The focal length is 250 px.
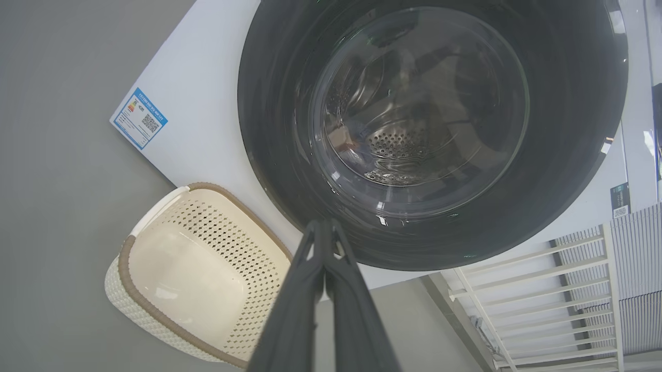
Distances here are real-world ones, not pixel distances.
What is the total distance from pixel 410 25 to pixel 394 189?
0.808ft

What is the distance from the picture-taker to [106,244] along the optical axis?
39.0 centimetres

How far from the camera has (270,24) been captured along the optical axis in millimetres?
289

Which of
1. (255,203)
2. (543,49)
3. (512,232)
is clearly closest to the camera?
(543,49)

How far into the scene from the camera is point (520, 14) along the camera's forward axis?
0.247m

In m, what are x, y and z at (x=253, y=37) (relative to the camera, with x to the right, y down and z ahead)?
(-0.092, -0.173, 0.303)

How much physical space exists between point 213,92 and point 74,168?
0.265m

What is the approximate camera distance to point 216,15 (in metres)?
0.328

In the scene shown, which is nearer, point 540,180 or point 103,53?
point 540,180

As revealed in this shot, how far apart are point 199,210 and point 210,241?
0.277 ft

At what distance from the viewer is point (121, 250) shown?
291mm

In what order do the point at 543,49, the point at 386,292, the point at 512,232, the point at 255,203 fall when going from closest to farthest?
the point at 543,49 < the point at 512,232 < the point at 255,203 < the point at 386,292

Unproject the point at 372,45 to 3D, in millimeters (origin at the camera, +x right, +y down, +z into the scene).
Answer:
(56, -176, 328)

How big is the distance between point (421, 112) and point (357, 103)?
0.321 feet

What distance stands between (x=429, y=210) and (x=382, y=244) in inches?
3.71

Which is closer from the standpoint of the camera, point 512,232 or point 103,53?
point 512,232

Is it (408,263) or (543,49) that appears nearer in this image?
(543,49)

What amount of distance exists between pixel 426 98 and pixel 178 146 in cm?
42.8

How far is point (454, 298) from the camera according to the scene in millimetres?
1482

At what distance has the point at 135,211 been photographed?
0.447m

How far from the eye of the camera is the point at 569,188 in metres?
0.312

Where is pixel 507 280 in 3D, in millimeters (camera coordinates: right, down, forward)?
(995, 561, 1386)

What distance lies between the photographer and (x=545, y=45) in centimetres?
25.2
